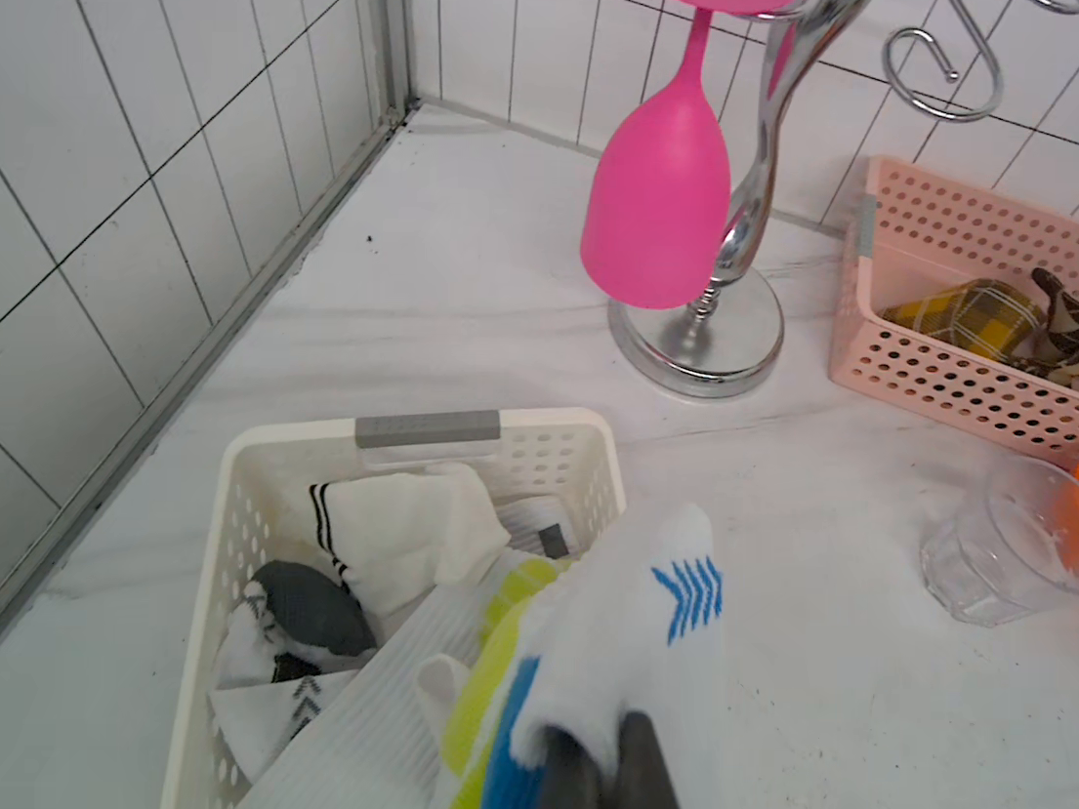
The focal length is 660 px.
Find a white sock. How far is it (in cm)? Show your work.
Location: (409, 532)
Opposite edges: (328, 557), (488, 494)
Size in pixels = √((488 - 328)² + (557 - 494)²) = 172 px
True size ≈ 9.4 cm
Distance = focal length · true size / size in pixels = 660 · 9.4 / 172 = 36.1 cm
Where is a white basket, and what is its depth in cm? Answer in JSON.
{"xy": [532, 451], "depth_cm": 39.5}
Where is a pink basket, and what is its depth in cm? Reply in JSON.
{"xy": [936, 231], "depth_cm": 63.5}
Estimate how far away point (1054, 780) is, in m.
0.39
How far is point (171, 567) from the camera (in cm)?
37.5
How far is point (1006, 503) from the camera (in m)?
0.44
